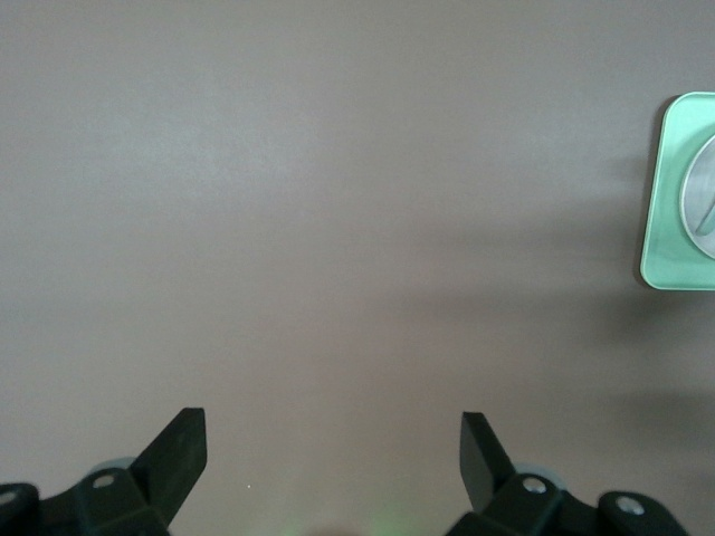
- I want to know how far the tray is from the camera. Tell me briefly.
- About 596 mm from the camera.
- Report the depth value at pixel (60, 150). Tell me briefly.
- Roughly 571 mm.
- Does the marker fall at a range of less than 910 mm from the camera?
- I don't see a marker.
